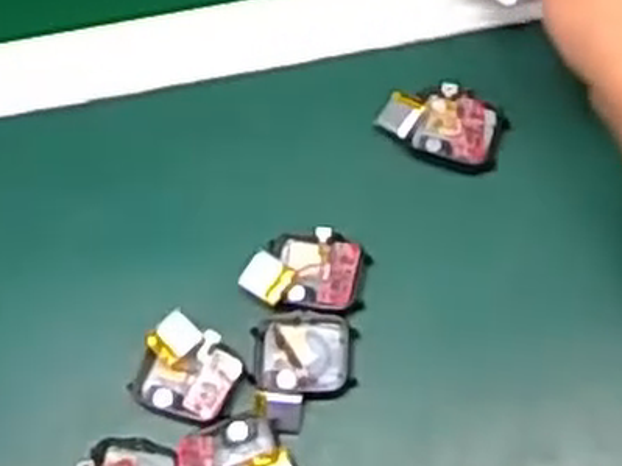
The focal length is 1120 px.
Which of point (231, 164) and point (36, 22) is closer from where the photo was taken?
point (231, 164)

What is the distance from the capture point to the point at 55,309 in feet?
1.74

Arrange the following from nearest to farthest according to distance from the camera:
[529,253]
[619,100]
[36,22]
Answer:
1. [619,100]
2. [529,253]
3. [36,22]

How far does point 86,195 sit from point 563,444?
0.831ft

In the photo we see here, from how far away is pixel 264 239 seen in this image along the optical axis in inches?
20.66

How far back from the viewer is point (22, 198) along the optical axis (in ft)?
1.81

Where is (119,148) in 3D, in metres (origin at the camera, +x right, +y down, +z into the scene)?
(-0.091, -0.040, 0.550)

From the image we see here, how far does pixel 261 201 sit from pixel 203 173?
3.1 centimetres

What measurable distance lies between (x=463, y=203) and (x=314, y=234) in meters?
0.07

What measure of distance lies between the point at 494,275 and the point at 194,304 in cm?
14.0

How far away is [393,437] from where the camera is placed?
501 millimetres

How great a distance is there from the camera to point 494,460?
1.617 ft

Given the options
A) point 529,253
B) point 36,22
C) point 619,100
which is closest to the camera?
point 619,100

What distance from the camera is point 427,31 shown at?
565 millimetres

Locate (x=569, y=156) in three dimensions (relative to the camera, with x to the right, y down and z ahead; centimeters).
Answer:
(12.4, -3.7, 53.4)

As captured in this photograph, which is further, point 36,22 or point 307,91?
point 36,22

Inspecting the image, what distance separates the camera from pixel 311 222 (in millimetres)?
528

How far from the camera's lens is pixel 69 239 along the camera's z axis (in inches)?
21.34

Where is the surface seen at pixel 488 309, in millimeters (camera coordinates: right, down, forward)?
(83, 35, 515)

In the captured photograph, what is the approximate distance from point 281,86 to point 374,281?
105mm

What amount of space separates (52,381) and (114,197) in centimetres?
9.2

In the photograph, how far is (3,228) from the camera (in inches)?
21.60

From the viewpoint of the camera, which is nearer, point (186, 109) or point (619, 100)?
point (619, 100)
